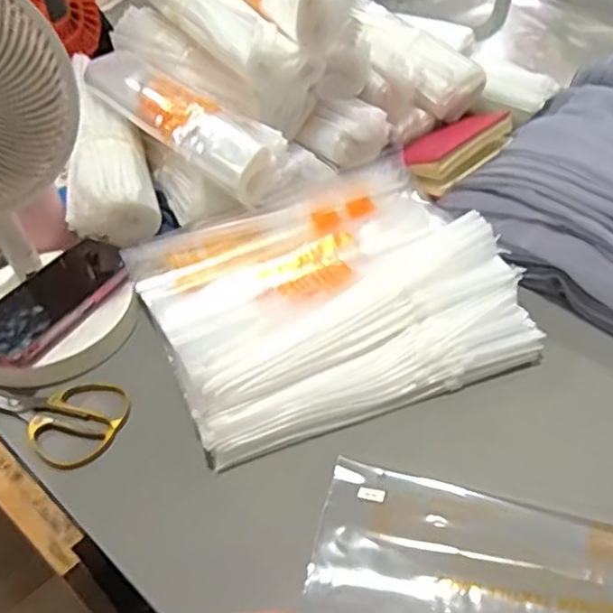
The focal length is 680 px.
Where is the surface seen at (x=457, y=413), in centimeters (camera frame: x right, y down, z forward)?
(13.2, 9.4, 57.4)

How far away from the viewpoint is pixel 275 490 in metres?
0.638

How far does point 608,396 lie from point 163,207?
0.503 m

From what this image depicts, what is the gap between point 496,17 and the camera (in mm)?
1241

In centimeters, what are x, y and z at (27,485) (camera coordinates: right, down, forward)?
(-23.4, 15.2, 58.3)

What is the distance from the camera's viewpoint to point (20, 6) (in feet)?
1.779

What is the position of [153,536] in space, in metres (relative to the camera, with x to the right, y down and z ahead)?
(-0.136, 0.207, 0.603)

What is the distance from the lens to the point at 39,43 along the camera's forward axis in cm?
55.4

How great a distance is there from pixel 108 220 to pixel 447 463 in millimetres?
423

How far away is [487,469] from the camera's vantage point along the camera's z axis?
1.846 ft

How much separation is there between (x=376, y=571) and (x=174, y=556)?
0.230m

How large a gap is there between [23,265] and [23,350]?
12.4 centimetres

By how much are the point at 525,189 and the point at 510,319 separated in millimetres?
160

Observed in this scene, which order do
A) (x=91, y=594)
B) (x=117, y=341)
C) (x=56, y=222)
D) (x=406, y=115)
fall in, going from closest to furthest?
1. (x=91, y=594)
2. (x=117, y=341)
3. (x=56, y=222)
4. (x=406, y=115)

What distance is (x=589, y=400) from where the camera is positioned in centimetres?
57.3

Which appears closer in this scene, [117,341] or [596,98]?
[117,341]

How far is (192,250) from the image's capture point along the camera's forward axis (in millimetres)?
705

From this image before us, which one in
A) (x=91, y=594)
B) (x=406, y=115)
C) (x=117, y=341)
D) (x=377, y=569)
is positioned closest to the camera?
(x=377, y=569)

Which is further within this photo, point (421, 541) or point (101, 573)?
point (101, 573)

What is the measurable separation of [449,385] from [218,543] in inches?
10.28

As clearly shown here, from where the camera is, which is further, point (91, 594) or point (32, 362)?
point (32, 362)

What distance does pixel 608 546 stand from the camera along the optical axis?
451mm

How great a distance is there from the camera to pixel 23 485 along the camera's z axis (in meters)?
0.580
